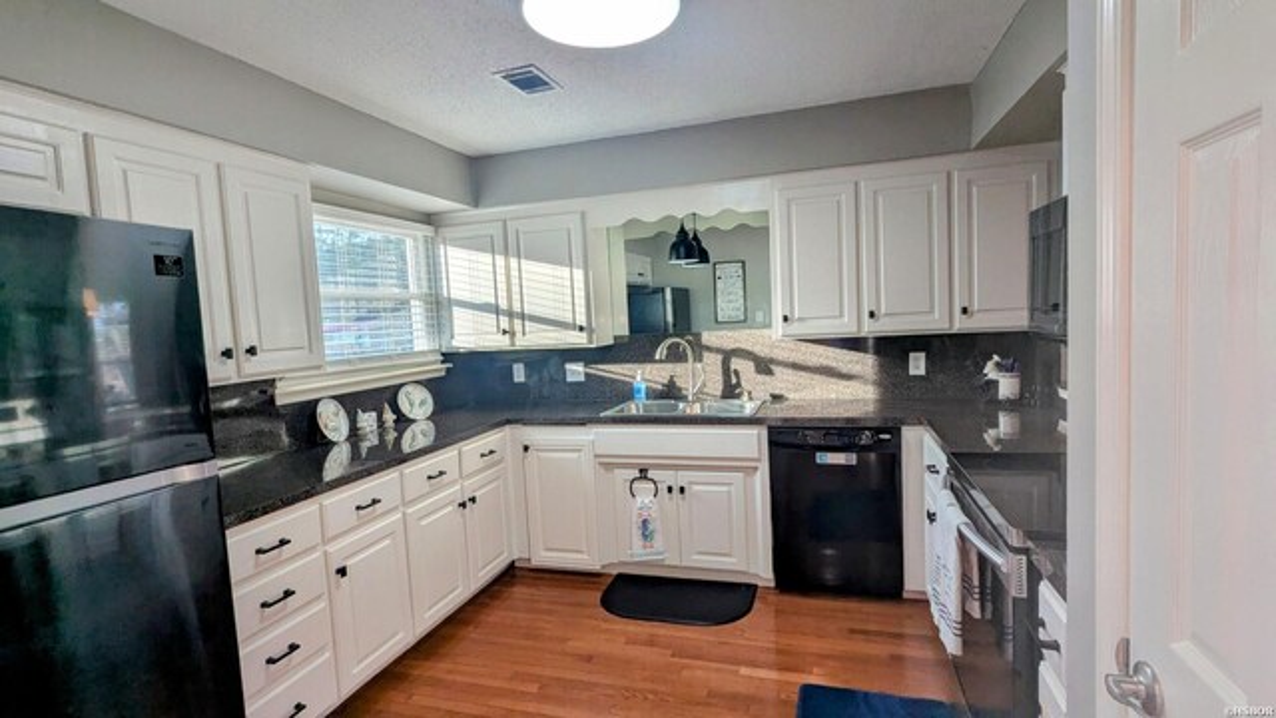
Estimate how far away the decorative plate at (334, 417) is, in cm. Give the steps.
Edges: (332, 398), (332, 442)
Real span ≈ 21.4 cm
Apparent span = 442 − 398 = 44 px
Focal length ≈ 590 px
Distance = focal length × real span ÷ apparent span = 590 × 21.4 ÷ 44 = 287.0 cm
